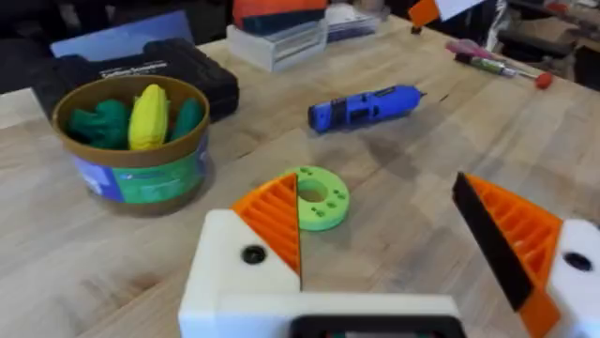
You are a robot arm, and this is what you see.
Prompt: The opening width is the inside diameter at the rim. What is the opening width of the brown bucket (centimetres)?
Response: 13

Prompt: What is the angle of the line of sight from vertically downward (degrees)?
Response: 49

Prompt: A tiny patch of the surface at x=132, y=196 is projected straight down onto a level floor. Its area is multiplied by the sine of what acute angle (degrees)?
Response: 7

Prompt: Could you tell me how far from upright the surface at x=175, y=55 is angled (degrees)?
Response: 88

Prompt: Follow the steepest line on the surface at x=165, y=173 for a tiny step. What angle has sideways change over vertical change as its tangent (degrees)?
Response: 6

